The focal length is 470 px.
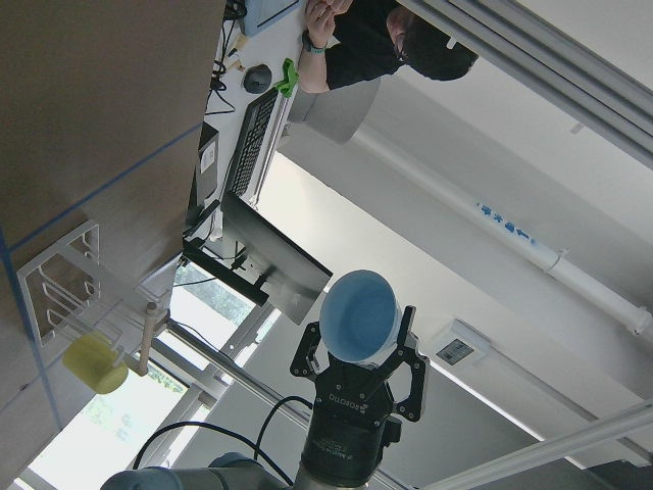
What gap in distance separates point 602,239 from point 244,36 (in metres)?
2.464

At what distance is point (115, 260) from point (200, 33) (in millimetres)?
449

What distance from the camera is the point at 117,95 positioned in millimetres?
604

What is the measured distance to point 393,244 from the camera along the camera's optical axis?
2.553m

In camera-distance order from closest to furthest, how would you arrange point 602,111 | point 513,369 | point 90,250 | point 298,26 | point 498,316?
point 602,111 → point 90,250 → point 298,26 → point 498,316 → point 513,369

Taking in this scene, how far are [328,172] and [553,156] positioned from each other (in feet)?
3.996

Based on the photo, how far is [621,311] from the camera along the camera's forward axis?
2.492 meters

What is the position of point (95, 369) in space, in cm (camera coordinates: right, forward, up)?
(-35.6, 72.8, -18.6)

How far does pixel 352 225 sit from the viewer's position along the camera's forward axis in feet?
8.594

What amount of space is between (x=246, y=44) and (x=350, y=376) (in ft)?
2.717

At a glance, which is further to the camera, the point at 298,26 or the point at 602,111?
the point at 298,26

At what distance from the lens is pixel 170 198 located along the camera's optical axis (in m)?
0.940

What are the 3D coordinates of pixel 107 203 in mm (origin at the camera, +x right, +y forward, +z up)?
(-343, 741, 69)

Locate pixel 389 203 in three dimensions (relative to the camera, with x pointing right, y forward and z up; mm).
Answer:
(335, 2551, 237)

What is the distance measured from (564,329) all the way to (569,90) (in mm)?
2238

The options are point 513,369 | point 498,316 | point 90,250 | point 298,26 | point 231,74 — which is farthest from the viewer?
point 513,369

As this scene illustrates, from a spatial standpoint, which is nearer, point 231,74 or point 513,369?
point 231,74

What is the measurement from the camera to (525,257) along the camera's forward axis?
8.449 ft

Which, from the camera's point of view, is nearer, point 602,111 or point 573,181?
point 602,111

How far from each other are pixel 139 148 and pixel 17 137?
232mm

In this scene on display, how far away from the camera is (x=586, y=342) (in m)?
2.451

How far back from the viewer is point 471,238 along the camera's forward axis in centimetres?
258.1

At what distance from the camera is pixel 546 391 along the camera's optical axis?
2655 millimetres
